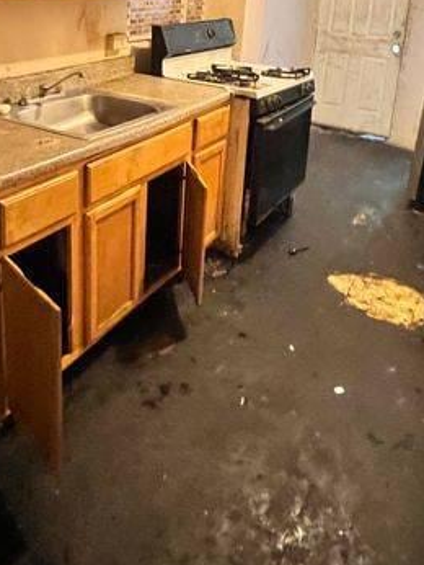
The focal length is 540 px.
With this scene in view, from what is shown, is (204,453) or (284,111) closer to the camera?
(204,453)

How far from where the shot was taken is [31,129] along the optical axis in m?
1.84

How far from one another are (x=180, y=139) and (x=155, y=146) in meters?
0.20

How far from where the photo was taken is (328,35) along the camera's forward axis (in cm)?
486

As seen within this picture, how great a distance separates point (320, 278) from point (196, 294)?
75 centimetres

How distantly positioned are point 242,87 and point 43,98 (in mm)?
1054

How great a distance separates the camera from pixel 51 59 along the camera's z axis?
221 centimetres

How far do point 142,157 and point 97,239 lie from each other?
367 mm

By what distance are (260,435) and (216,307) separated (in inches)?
28.3

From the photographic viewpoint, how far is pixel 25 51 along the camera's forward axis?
2077 millimetres

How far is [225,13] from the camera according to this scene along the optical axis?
10.7ft

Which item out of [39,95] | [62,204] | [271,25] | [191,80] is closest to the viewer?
[62,204]

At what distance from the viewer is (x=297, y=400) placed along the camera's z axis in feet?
7.24

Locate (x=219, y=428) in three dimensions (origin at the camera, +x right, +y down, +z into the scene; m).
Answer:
(0.01, 0.45, 2.07)

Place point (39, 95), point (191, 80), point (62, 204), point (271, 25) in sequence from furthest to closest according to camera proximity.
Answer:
1. point (271, 25)
2. point (191, 80)
3. point (39, 95)
4. point (62, 204)

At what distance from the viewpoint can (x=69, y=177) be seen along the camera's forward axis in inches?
67.7

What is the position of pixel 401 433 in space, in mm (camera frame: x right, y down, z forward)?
(636, 463, 2129)

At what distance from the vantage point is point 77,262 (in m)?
1.93

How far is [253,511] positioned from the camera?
1.83 metres

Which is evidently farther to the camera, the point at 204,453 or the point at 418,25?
the point at 418,25

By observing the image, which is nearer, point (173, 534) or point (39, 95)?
point (173, 534)

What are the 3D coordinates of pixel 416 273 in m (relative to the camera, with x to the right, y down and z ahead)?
(1.07, -0.10, 3.06)

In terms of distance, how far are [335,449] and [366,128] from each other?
386 centimetres
